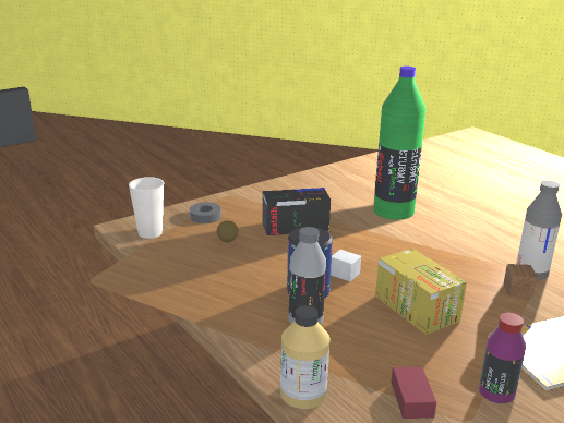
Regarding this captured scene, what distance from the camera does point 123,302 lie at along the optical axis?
2585 millimetres

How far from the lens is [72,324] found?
2.45 meters

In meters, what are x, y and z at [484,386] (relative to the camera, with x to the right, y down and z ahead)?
(0.278, 0.240, 0.936)

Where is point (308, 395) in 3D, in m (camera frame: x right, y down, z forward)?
(0.035, 0.245, 0.904)

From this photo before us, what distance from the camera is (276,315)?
1112mm

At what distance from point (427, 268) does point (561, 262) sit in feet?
1.12

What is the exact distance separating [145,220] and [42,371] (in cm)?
114.2

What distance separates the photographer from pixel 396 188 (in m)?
1.41

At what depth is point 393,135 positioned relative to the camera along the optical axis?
1.37 meters

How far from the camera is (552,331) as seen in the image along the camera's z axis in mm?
1069

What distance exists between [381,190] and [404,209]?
64mm

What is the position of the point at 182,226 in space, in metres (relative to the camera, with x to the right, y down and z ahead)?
(-0.205, 0.030, 1.400)

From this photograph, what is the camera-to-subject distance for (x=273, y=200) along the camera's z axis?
53.03 inches

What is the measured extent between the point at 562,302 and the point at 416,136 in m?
0.42

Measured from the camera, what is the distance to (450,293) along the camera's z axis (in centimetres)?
106.2

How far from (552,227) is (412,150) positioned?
12.57 inches

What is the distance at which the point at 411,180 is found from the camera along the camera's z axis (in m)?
1.41
